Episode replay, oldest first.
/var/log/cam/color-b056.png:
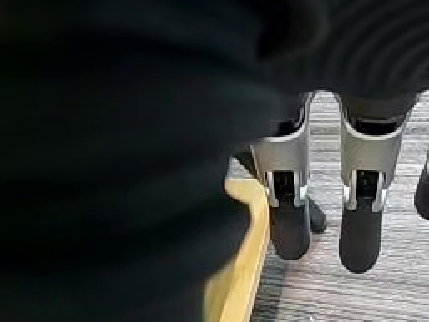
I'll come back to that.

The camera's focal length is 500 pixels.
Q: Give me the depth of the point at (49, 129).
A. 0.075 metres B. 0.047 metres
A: B
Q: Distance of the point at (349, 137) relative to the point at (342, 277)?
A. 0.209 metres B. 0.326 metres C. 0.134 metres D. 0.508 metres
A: D
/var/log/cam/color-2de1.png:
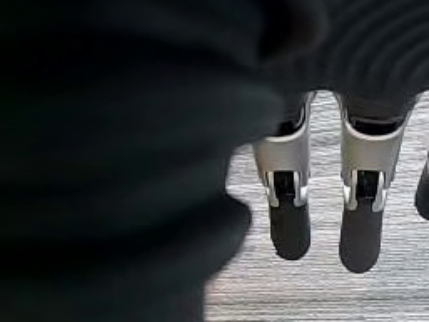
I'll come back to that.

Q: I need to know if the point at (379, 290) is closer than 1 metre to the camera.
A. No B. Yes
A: B
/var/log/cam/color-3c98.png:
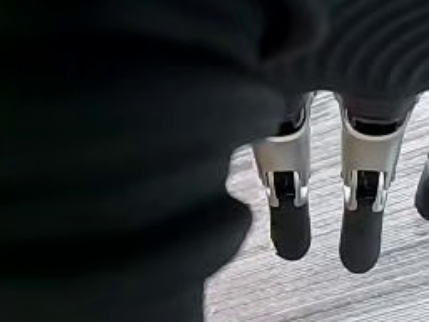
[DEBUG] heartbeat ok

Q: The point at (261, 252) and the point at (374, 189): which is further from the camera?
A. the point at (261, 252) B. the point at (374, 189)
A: A
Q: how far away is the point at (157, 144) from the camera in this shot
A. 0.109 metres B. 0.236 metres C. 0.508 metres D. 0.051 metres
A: D
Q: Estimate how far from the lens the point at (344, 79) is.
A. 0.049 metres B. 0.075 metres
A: B
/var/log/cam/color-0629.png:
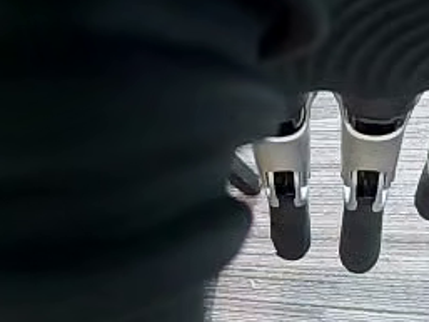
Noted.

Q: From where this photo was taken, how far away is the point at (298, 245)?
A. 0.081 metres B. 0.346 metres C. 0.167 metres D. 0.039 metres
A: C
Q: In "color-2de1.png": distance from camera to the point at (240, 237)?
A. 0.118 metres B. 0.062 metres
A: B
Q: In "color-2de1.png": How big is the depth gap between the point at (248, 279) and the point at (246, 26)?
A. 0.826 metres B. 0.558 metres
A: B
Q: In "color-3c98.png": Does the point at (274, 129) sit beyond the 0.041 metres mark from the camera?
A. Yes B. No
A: A
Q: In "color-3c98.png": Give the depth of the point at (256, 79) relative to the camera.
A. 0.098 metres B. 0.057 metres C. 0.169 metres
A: B
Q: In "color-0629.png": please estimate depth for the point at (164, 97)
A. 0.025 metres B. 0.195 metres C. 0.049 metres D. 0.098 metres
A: C
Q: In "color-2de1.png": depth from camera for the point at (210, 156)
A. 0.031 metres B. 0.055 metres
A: B
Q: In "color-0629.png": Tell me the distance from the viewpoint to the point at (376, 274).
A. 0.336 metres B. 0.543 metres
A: B
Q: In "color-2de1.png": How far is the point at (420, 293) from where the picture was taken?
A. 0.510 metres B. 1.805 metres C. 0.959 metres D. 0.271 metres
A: A
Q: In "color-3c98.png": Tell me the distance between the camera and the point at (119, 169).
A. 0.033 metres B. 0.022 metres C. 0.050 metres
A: C
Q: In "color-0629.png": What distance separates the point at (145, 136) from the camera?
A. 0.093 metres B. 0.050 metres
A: B
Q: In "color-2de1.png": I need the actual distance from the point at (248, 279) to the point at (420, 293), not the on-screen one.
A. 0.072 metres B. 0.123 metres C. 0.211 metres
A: C
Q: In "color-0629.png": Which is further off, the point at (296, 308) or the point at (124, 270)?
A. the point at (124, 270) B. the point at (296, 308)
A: B
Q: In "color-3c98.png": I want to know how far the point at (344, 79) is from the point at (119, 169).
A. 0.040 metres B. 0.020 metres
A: A
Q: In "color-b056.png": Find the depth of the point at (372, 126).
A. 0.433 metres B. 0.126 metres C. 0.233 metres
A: B
